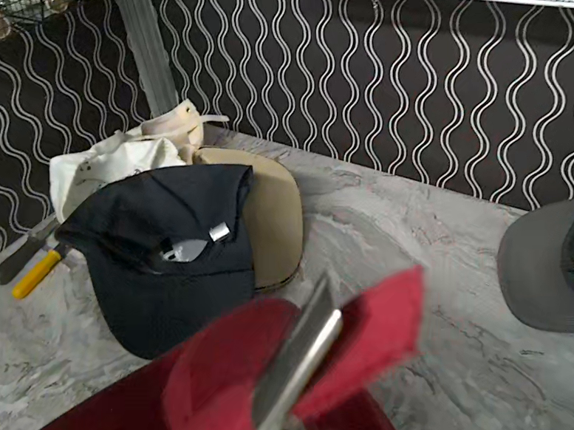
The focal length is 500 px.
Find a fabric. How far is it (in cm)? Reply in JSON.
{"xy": [177, 205], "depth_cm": 59.8}
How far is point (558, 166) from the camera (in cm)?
65.8
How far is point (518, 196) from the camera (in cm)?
70.9
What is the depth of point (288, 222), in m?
0.676
